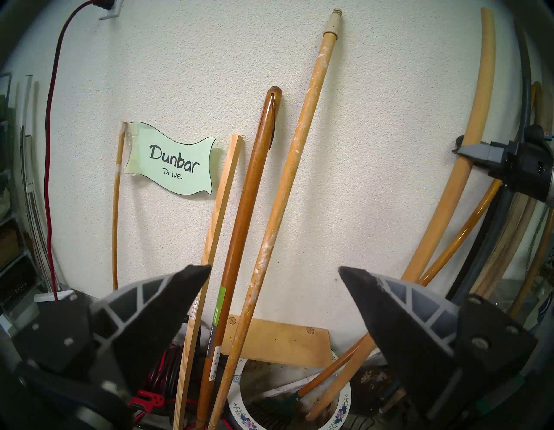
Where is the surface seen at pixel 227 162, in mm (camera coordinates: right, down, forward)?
(-102, -110, 447)

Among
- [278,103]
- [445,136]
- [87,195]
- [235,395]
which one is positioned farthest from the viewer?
[87,195]

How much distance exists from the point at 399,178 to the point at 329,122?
8.70 inches

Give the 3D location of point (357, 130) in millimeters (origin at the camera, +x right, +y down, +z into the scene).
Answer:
(183, -184, 452)

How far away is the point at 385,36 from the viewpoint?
36.6 cm

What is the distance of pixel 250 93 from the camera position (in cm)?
42.9

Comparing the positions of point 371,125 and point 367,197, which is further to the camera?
point 367,197

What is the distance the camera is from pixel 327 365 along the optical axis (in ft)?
1.99

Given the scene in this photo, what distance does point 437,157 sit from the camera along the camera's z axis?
46.6cm

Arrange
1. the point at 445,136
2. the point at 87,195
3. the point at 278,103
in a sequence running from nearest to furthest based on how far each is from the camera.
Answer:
the point at 278,103, the point at 445,136, the point at 87,195

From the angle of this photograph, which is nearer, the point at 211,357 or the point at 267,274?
the point at 211,357

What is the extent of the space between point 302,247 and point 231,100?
40.4cm

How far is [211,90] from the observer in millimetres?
427

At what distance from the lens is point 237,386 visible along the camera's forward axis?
0.52 m

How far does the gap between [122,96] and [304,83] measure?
1.388ft

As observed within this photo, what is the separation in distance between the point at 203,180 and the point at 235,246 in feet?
0.60

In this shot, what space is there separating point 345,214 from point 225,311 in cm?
36.9

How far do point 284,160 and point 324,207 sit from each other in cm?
15.7

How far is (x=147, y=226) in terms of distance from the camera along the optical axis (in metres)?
0.57

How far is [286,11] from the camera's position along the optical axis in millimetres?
357

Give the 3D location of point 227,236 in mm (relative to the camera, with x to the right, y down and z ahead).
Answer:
(-132, 63, 574)

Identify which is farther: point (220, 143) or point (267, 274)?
point (267, 274)

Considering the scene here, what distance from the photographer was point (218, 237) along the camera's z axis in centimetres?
45.3
